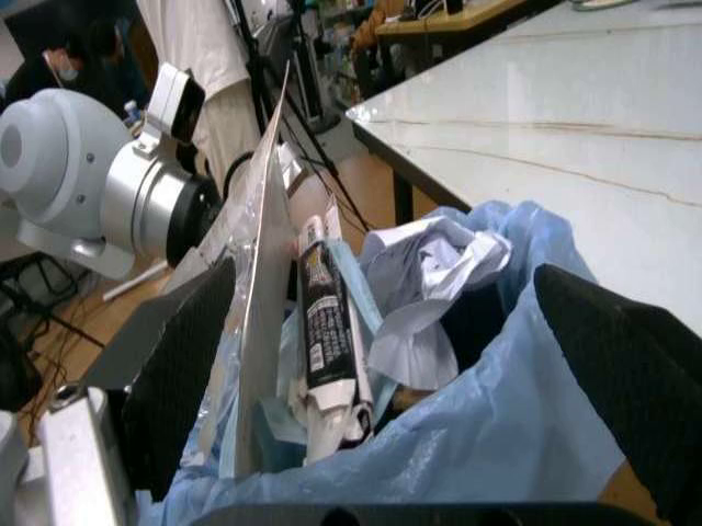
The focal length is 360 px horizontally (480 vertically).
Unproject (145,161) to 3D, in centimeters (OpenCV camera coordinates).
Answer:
(-16.8, -6.4, 29.2)

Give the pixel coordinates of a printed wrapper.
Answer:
[325, 329]

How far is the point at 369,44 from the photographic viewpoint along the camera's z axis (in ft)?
7.545

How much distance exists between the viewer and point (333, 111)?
13.589 ft

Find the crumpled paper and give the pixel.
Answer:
(428,275)

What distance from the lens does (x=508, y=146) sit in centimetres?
45.3

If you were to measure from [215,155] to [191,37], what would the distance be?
0.310 m

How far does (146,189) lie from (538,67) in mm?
643

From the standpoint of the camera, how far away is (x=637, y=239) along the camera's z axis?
27.3cm

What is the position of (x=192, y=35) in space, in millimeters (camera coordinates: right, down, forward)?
(-477, -525, 1081)

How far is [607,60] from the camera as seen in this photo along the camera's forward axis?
540 millimetres

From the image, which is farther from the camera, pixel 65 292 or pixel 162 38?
pixel 65 292

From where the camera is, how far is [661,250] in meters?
0.257

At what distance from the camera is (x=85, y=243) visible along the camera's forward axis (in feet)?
0.988

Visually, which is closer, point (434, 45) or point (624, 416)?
point (624, 416)

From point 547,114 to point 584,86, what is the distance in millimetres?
80

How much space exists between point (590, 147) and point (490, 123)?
161 mm

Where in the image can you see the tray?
[263, 284]

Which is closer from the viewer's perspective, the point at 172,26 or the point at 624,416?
the point at 624,416

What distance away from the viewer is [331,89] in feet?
14.298
